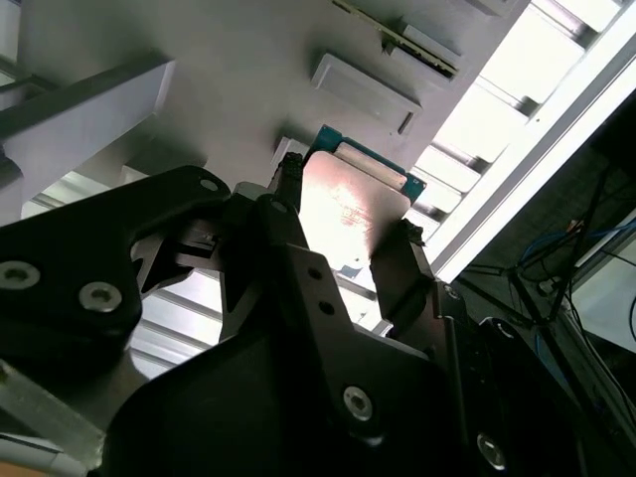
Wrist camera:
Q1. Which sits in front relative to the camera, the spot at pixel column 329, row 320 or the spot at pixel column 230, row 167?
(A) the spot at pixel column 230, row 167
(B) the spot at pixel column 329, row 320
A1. (B)

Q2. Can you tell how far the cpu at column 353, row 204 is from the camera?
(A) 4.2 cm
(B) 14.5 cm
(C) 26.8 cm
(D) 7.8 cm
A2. (B)

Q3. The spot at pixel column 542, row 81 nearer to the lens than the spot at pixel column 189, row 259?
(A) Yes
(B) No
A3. (B)

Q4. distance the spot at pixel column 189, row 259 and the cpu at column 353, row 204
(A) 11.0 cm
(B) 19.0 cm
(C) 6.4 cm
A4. (C)

